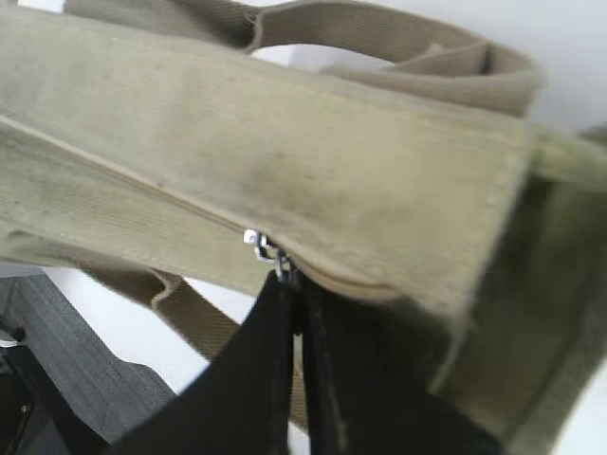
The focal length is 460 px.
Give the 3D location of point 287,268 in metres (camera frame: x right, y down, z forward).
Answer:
(-0.004, 0.014, 0.109)

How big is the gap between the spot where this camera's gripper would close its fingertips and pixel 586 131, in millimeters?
190

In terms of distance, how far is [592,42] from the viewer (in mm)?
231

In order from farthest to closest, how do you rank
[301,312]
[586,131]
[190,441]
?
[586,131]
[301,312]
[190,441]

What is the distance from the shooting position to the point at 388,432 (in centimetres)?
5.8

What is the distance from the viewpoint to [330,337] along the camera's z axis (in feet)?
0.28

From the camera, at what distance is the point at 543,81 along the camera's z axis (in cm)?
24.3

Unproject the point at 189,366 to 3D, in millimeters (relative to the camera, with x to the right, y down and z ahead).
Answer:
(-100, 134, 401)

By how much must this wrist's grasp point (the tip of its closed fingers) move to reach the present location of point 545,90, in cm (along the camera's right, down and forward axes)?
(12.5, -8.7, 12.1)

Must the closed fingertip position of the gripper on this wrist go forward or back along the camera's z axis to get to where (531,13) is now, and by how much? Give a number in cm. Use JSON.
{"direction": "forward", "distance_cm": 12.5}

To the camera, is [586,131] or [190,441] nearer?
[190,441]

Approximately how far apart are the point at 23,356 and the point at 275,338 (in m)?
0.58

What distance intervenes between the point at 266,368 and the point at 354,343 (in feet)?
0.05

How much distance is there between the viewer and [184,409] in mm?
64

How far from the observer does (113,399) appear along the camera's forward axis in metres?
1.70

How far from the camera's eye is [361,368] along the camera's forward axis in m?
0.07

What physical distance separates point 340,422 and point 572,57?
0.794 feet

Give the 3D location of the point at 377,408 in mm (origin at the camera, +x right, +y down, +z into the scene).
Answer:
(10, 27, 64)

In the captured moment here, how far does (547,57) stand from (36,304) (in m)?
2.22

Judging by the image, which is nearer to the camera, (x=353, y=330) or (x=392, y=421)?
(x=392, y=421)

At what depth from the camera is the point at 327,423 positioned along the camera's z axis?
62mm

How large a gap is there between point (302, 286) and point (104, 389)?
1.90m

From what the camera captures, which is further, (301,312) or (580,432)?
(580,432)

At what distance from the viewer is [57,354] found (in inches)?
75.00

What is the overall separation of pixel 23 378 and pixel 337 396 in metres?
0.56

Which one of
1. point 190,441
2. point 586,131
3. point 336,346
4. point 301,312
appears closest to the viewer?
point 190,441

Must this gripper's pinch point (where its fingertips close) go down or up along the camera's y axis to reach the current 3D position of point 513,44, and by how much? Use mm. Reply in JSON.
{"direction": "up", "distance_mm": 114}
